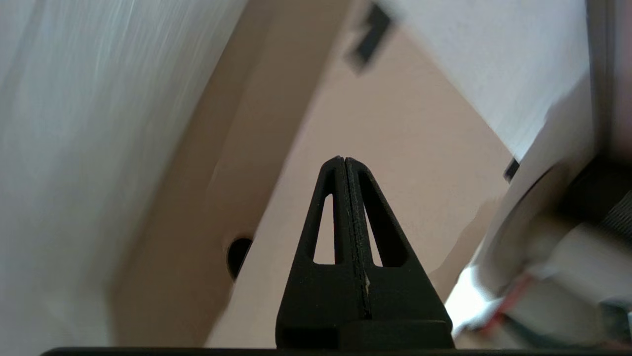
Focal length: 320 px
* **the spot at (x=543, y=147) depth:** 62.6 cm
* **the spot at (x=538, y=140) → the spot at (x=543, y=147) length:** 4.1 cm
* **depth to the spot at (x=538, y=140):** 59.9 cm
